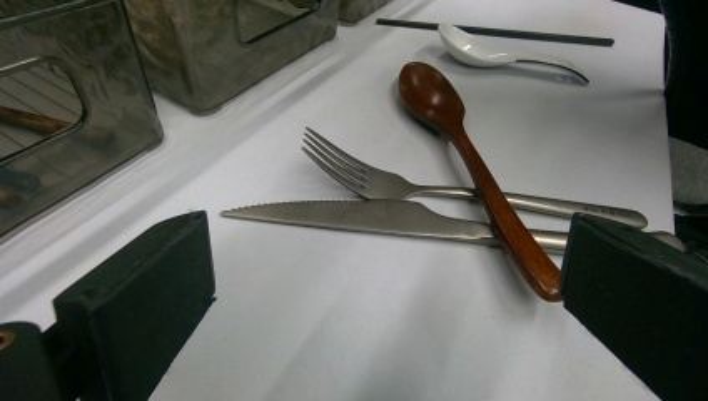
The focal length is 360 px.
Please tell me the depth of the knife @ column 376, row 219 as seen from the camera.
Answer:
17.7 cm
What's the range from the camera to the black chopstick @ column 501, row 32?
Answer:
34.5 cm
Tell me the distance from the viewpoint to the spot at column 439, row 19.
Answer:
35.0 cm
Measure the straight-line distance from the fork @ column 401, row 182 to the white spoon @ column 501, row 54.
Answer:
17.3 cm
